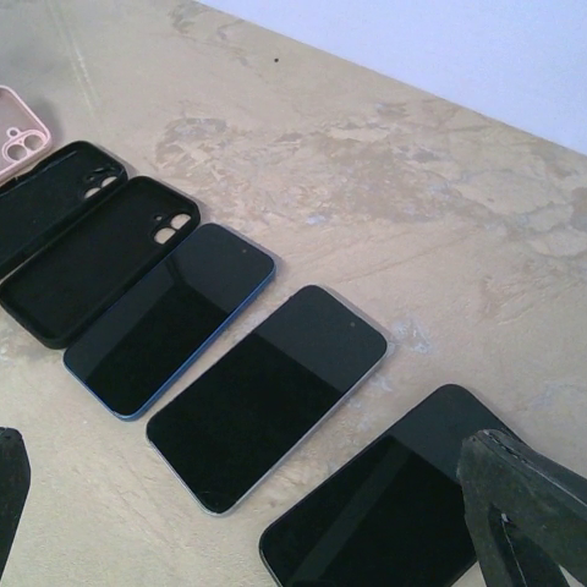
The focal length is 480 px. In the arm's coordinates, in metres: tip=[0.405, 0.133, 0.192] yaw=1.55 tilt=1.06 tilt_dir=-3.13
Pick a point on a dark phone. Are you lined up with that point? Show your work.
Dark phone: pixel (154, 333)
Going straight down, the gripper lands at: (265, 554)
Offset right in the image: about -0.069 m
Offset up in the image: about 0.128 m
Image right, in the arm's axes = (cos(yaw), sin(yaw)) = (cos(1.55), sin(1.55)) = (0.021, 1.000)
Image up, in the arm's axes = (-sin(yaw), cos(yaw)) = (-1.000, 0.021)
Move = offset right * image right + offset up * image up = -0.069 * (0.021, 1.000) + 0.128 * (-1.000, 0.021) = (-0.129, -0.066) m
Target = tip + move = (0.405, 0.133) + (-0.129, -0.066) = (0.276, 0.067) m
Distance to move = sqrt((-0.129)^2 + (-0.066)^2) = 0.145 m
Lined up (within 0.02 m)? 0.145 >= 0.02, so no
